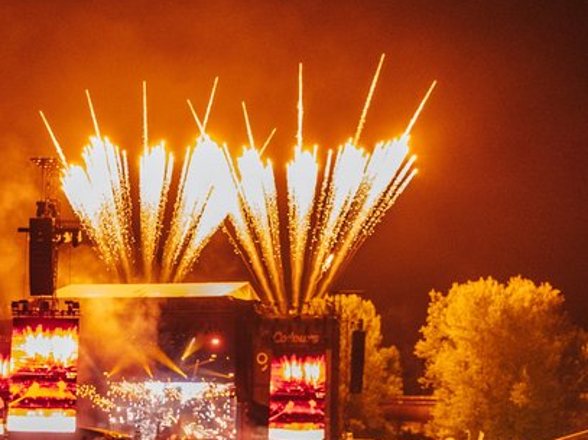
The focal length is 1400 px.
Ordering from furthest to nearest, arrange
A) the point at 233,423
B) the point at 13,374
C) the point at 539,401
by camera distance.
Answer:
the point at 539,401, the point at 233,423, the point at 13,374

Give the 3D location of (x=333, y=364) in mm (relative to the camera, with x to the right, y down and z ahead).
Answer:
(1232, 4628, 45299)

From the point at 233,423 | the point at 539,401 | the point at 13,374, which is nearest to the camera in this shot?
the point at 13,374

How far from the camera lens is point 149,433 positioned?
56.1 metres

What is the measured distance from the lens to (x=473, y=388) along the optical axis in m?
75.1

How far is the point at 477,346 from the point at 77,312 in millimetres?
37884

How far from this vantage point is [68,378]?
4155cm

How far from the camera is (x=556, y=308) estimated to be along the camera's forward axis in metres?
79.3

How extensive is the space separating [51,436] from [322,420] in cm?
999

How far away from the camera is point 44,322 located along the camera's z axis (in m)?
41.5

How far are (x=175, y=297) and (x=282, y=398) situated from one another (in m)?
14.4

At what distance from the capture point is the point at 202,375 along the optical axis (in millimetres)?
55778

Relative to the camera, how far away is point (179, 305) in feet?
188

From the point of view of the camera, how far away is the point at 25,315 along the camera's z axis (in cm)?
4165

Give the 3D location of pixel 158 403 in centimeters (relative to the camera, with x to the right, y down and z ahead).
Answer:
(-543, 731, 5592)

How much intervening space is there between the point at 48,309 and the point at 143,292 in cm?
1770

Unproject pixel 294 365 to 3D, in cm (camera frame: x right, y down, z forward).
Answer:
(-2, 459, 4434)

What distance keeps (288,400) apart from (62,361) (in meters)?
7.35

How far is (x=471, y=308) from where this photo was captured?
254ft

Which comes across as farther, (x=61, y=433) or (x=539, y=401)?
(x=539, y=401)

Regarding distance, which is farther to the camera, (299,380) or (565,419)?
(565,419)

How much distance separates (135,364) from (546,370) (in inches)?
1060
